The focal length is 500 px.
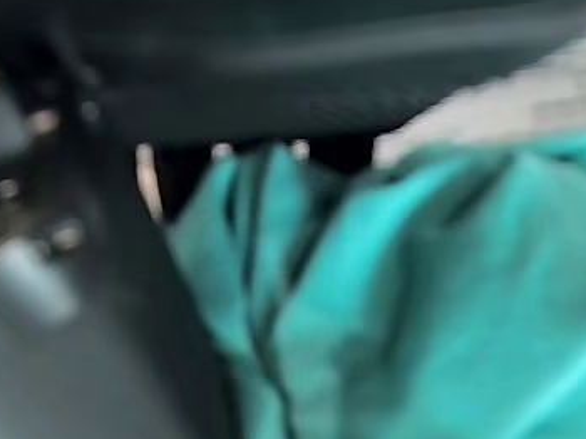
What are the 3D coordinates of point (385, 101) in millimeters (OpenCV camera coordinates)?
(12, -15, 70)

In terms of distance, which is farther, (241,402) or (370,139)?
(370,139)

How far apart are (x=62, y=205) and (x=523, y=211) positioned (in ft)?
0.23

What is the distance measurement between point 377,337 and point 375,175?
2.8 cm

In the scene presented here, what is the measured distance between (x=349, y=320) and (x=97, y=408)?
0.139ft

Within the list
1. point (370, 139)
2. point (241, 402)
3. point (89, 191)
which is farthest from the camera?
point (370, 139)

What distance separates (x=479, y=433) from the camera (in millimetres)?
75

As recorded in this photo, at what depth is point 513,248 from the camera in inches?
3.34

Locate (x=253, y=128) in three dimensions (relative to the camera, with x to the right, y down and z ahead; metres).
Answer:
(-0.006, -0.013, 0.072)

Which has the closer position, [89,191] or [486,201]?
[89,191]

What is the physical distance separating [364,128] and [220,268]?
32 mm

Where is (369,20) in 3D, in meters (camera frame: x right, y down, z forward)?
(0.008, -0.021, 0.056)

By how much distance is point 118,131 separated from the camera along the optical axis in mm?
67

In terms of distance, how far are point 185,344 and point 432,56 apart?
0.152 feet

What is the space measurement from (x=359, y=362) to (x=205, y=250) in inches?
1.24

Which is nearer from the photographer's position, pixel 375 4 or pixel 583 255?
pixel 375 4

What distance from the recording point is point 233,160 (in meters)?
0.09

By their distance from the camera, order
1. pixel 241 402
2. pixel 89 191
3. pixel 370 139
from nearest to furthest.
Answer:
pixel 89 191
pixel 241 402
pixel 370 139

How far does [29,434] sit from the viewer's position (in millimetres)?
57

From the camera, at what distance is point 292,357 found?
0.260 feet

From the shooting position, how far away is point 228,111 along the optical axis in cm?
6.6

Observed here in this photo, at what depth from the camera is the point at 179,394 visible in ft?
0.20

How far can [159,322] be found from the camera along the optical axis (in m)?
0.06
